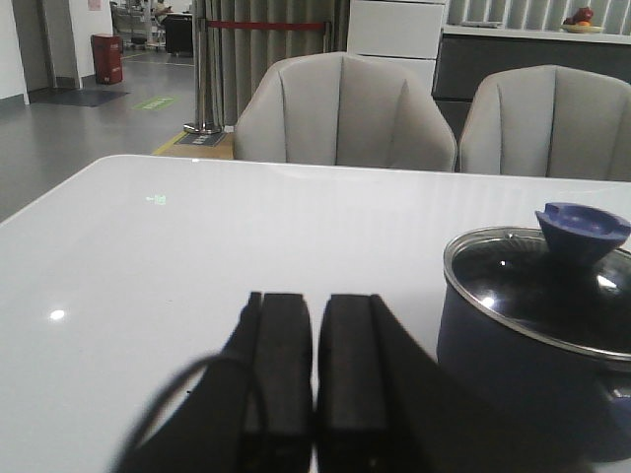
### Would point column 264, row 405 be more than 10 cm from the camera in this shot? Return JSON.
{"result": false}

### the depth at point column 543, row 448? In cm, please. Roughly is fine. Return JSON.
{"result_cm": 6}

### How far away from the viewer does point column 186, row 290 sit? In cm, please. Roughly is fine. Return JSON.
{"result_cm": 48}

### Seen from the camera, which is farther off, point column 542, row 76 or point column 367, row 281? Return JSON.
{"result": "point column 542, row 76"}

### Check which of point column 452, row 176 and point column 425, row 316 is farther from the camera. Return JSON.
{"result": "point column 452, row 176"}

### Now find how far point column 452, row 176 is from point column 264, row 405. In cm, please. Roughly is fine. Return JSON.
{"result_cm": 82}

